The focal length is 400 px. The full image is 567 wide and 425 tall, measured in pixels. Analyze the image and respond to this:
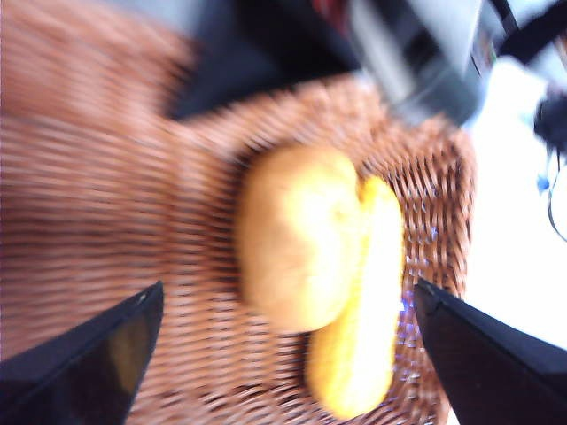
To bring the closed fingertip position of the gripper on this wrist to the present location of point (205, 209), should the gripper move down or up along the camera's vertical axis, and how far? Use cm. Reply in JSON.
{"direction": "up", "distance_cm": 2.9}

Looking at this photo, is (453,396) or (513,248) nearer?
(453,396)

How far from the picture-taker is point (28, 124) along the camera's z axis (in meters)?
0.179

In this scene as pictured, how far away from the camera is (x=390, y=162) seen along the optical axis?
0.266m

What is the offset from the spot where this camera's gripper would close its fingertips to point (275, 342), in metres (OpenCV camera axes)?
(-0.009, 0.050, 0.106)

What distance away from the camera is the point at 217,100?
6.64 inches

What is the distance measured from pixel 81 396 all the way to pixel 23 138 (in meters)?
0.143

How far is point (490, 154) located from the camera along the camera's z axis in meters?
0.375

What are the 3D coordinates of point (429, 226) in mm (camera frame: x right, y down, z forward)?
(94, 9, 274)

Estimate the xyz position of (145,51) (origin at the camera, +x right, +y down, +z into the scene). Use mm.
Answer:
(-58, -65, 163)

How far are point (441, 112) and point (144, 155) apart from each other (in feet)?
0.449

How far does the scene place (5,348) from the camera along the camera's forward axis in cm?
16.8

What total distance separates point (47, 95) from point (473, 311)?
17.9 centimetres

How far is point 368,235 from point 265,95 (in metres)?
0.104

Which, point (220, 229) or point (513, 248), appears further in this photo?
point (513, 248)

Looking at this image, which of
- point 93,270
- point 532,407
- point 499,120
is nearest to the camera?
point 532,407

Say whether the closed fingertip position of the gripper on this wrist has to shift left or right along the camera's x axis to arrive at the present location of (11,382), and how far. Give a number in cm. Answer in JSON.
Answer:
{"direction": "left", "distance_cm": 4.4}

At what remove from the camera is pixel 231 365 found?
0.222 metres

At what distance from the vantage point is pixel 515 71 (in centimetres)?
39.6

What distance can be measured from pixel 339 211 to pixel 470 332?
0.113 m

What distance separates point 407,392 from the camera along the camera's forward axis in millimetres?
274

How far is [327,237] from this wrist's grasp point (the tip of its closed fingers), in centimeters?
6.7

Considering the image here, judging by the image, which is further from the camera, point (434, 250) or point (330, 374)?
point (434, 250)

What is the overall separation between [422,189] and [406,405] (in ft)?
0.479

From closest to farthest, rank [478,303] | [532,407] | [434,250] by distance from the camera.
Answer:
[532,407] < [434,250] < [478,303]

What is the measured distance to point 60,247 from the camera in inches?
7.12

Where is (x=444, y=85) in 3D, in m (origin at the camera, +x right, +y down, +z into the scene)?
(0.054, -0.045, 0.141)
